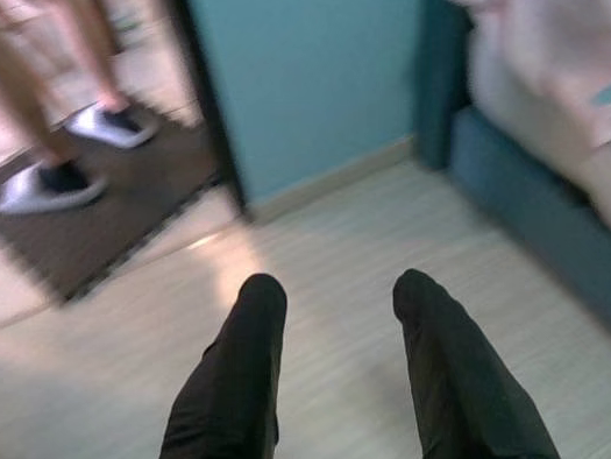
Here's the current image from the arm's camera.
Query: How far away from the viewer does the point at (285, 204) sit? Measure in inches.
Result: The camera is 42.2 in from the point at (285, 204).
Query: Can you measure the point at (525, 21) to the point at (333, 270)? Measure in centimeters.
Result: My estimate is 54.1 cm.
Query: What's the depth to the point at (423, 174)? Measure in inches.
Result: Roughly 43.0 in from the viewpoint.
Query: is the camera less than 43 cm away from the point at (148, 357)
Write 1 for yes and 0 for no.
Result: 0
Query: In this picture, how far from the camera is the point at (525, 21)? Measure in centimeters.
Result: 66.8 cm.
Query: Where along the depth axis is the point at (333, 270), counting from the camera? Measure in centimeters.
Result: 95.6 cm, roughly.
